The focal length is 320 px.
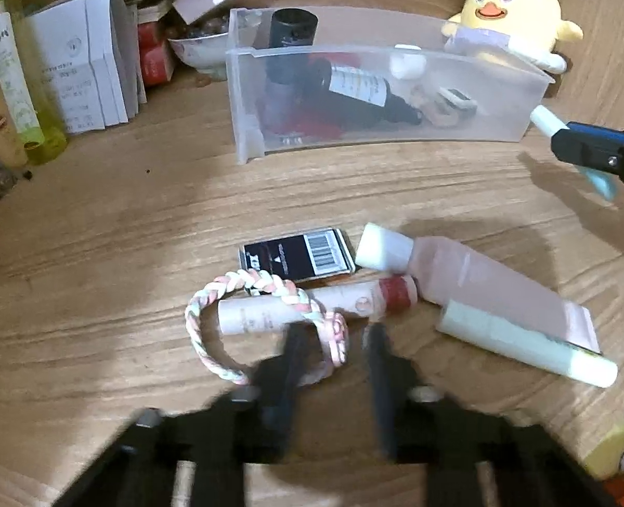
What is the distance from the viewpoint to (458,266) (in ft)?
0.462

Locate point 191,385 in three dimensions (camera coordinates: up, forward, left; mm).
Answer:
(-54, 119, 51)

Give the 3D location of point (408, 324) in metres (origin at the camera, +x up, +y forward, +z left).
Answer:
(-0.032, 0.137, -0.043)

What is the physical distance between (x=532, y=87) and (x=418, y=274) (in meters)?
0.203

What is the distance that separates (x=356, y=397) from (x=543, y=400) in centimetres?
9.1

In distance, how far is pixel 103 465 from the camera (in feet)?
0.166

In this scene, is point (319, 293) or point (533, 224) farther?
point (533, 224)

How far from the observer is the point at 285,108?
18.3cm

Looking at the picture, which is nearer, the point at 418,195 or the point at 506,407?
the point at 506,407

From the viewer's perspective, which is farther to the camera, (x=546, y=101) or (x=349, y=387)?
(x=546, y=101)

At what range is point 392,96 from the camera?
0.190 metres

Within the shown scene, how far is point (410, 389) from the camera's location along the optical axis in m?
0.079

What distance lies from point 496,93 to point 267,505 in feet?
0.946

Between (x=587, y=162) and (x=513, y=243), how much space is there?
7.0 cm

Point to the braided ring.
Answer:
(211,359)

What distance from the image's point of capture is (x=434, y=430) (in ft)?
0.209

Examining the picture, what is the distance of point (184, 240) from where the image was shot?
6.50 inches

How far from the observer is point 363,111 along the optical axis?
0.648ft
